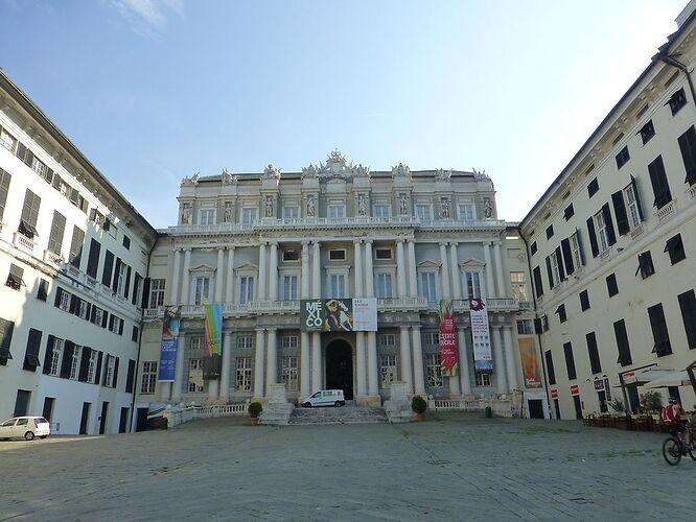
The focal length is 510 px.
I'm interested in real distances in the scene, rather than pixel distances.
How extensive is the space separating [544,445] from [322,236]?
98.8ft

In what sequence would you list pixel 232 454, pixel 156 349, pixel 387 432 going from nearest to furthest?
pixel 232 454 → pixel 387 432 → pixel 156 349

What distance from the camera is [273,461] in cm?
1305

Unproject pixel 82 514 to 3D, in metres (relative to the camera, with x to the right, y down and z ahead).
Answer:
(-3.77, 3.59, 7.24)

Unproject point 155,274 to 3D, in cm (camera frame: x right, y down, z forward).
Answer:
(-1684, 114, 4462)

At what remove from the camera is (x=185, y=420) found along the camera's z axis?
112 feet

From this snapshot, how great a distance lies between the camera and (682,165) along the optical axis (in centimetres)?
2194

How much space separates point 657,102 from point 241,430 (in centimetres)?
2628

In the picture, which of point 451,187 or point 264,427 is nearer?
point 264,427

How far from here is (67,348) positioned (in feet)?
101

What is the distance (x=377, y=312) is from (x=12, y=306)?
25013 mm

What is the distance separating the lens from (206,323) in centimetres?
4150

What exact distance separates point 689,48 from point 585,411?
20909 mm

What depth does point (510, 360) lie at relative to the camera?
135 feet

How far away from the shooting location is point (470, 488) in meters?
8.88

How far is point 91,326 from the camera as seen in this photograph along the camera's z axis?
1341 inches

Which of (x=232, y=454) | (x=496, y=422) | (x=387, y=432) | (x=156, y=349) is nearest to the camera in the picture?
(x=232, y=454)

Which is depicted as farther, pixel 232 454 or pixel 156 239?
pixel 156 239

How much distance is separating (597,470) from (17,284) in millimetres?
27486

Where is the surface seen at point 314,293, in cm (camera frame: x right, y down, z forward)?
(-283, 274, 4253)

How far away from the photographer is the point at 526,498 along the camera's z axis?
794 cm

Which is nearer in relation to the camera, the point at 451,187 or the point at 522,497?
the point at 522,497

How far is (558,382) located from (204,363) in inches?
1063
